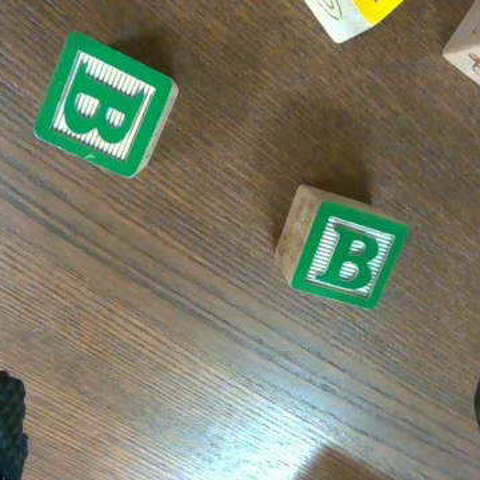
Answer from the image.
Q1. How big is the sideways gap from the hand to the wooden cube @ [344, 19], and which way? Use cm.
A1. 3.3 centimetres right

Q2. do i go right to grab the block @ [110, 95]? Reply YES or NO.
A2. NO

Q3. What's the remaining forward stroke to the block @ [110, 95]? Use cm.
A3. 5.2 centimetres

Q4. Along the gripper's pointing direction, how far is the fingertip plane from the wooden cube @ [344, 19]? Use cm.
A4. 7.4 centimetres

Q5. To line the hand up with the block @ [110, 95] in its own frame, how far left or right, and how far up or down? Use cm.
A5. 3.4 centimetres left, then 5.6 centimetres up

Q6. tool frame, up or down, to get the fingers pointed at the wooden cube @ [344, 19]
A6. up

